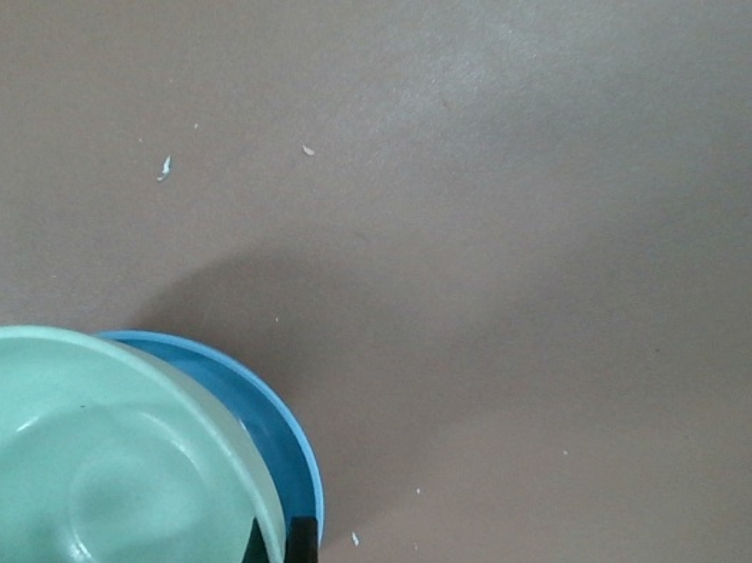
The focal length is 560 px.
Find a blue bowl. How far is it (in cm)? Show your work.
Position in the image: (278, 436)
Opposite edges: (158, 333), (324, 507)
Span in pixels = sqrt((324 - 158)^2 + (507 - 333)^2) = 240 px
Physical span: about 9.5 cm
Depth = focal length * physical span / span in pixels = 560 * 9.5 / 240 = 22.2 cm
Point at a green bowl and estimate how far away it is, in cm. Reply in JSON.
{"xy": [47, 486], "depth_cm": 19.7}
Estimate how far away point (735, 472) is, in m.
0.251
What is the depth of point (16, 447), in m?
0.189
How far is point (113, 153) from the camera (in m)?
0.221
